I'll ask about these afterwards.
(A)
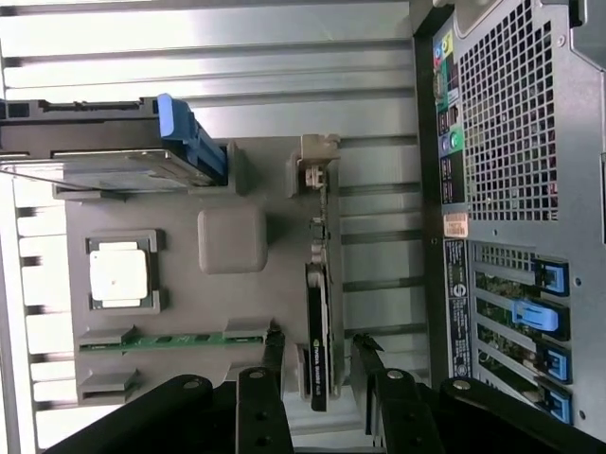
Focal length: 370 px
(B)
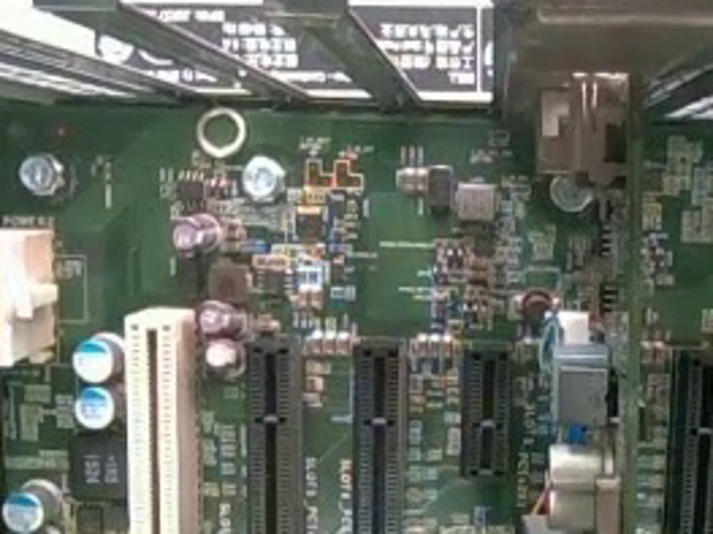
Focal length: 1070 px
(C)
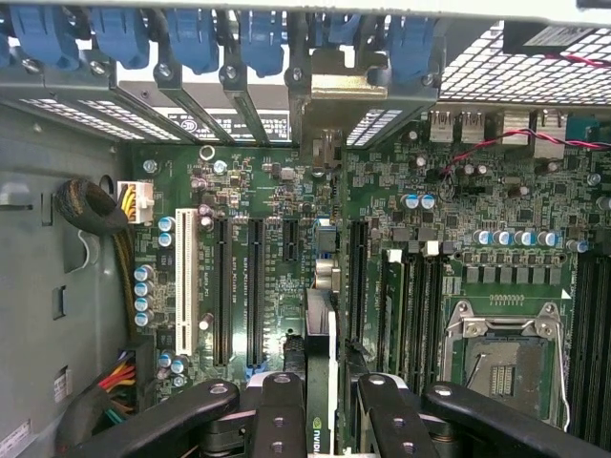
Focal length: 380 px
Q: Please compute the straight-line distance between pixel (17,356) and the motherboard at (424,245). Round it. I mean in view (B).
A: About 8 cm apart.
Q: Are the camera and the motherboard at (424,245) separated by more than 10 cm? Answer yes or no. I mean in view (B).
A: yes
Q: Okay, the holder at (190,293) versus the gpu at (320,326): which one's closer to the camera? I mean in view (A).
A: That's the gpu.
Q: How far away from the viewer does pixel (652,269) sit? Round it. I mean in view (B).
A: 20 cm or so.
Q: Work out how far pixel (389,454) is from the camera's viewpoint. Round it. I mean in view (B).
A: The camera is 21 cm from pixel (389,454).
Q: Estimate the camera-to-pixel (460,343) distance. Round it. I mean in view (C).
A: The camera is 23 cm from pixel (460,343).
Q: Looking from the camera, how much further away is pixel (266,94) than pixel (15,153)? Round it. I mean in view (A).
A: Estimated 16 cm.
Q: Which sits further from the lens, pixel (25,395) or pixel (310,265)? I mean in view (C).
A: I'd go with pixel (310,265).
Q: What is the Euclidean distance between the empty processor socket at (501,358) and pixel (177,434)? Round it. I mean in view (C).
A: My estimate is 22 cm.
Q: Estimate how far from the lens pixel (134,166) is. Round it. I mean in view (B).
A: It's roughly 21 cm from the lens.
